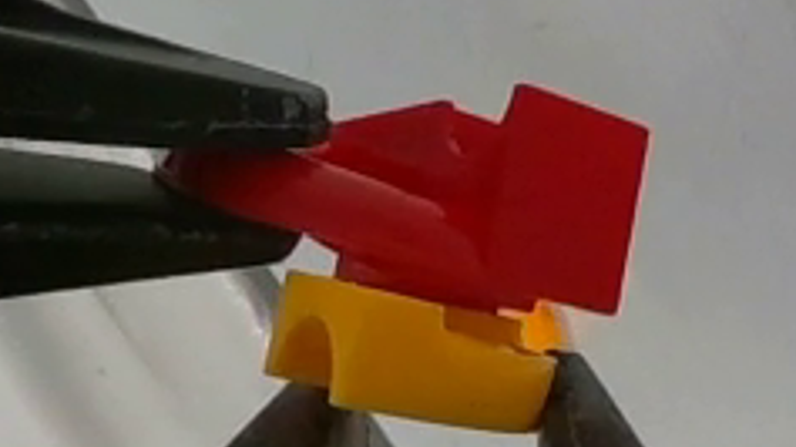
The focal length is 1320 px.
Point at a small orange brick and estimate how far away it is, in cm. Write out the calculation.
Location: (408, 357)
Edge pixels: (404, 417), (421, 300)
Apparent span = √((421 − 404)² + (417 − 300)²) = 118 px
Real span ≈ 1.1 cm
Depth = focal length × real span / apparent span = 1320 × 1.1 / 118 = 12.3 cm
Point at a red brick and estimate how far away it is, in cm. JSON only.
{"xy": [492, 196], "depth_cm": 12.4}
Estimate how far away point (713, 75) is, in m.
0.213
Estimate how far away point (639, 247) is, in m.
0.243
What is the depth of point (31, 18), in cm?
12.7
